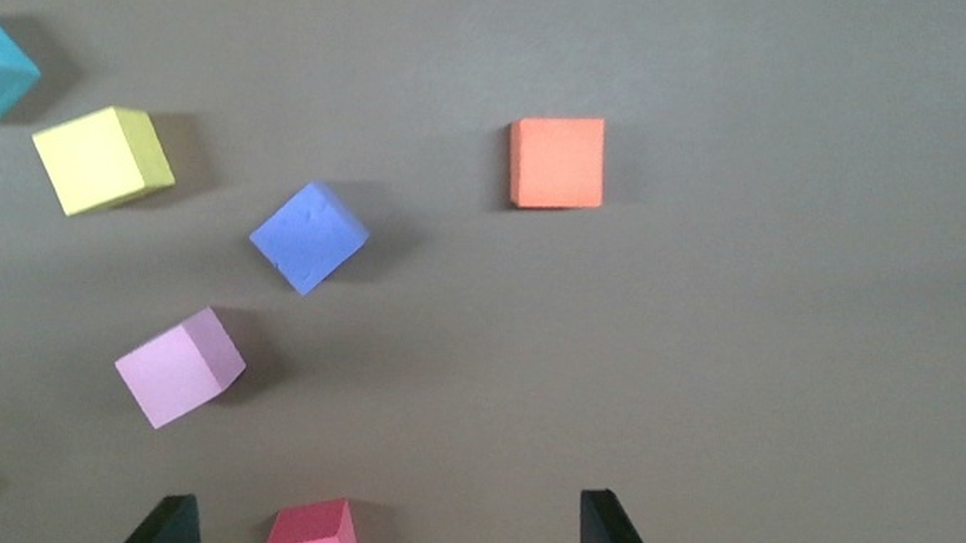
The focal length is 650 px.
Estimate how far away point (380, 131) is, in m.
0.515
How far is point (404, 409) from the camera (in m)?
0.550
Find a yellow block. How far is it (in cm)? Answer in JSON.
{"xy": [104, 160], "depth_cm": 46.0}
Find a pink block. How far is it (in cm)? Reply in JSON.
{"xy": [190, 362], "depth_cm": 48.0}
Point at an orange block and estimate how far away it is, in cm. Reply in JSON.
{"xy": [558, 153], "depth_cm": 45.7}
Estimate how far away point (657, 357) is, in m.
0.542
